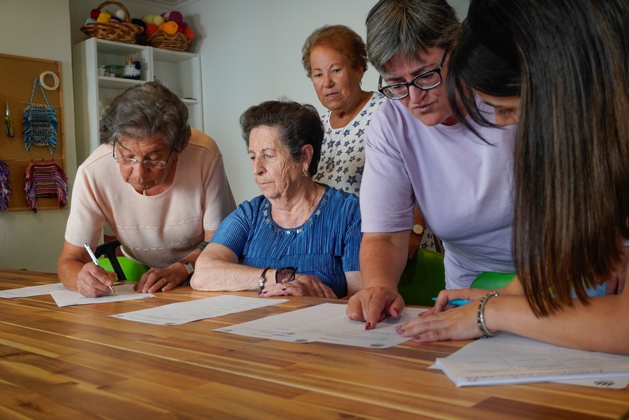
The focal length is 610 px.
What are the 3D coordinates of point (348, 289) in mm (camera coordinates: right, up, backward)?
(109, -254, -1964)

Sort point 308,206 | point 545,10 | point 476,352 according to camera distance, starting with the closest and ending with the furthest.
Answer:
point 545,10, point 476,352, point 308,206

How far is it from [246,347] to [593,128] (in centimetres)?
65

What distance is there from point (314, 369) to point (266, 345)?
178mm

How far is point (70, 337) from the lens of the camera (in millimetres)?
1229

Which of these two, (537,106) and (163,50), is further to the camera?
(163,50)

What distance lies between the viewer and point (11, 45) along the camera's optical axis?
437 centimetres

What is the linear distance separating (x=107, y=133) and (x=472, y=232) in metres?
1.38

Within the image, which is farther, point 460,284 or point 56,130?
point 56,130

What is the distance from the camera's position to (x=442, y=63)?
1384 mm

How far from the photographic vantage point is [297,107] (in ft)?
7.20

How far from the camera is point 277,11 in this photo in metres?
4.96

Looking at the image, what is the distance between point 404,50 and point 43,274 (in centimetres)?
183

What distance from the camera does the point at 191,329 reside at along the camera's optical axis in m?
1.25

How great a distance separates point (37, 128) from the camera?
4445 mm

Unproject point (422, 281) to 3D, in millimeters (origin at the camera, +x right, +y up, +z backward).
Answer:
(366, -240, -2070)

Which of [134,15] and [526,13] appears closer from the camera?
[526,13]

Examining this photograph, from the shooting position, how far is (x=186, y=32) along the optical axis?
17.7 feet

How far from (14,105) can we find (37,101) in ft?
0.57

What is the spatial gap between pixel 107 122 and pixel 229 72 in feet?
10.7

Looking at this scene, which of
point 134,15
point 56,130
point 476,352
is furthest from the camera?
point 134,15

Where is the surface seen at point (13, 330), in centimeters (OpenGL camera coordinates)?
(-66, -26, -134)

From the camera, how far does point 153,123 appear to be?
2.20 m
